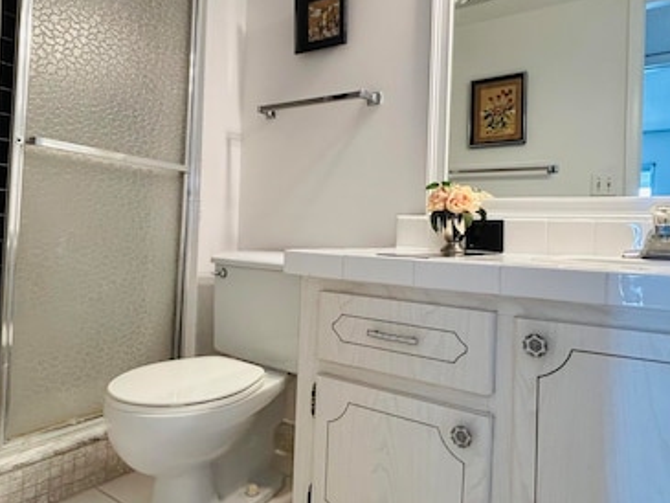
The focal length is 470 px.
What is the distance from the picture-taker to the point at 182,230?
1.85 m

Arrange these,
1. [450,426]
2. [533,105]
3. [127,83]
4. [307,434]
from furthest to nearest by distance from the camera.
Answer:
[127,83], [533,105], [307,434], [450,426]

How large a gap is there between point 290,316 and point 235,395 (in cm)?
29

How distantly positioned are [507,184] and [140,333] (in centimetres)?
136

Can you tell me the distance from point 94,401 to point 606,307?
5.13ft

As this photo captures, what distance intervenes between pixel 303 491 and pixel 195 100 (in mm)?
1438

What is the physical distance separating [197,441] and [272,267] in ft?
1.70

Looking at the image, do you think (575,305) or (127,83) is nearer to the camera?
(575,305)

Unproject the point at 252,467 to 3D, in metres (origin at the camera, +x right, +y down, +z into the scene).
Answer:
(-0.26, 0.67, 1.52)

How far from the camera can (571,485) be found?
749 mm

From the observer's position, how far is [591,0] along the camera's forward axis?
1.25 metres

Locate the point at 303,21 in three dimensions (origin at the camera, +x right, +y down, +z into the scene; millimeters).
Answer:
(-117, -869, 1724)

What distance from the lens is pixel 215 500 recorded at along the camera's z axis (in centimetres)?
139

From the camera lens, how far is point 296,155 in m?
1.79

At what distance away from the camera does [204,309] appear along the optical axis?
6.12ft

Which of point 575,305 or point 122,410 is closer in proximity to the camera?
point 575,305

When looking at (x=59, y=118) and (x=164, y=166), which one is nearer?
(x=59, y=118)

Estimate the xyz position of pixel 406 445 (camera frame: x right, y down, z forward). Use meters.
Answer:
(0.14, 0.36, 0.91)

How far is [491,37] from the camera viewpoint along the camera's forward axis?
140cm

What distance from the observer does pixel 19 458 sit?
1.36 m

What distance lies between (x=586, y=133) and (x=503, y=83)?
29cm

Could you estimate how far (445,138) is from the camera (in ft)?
4.78

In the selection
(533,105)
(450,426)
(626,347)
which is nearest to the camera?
(626,347)
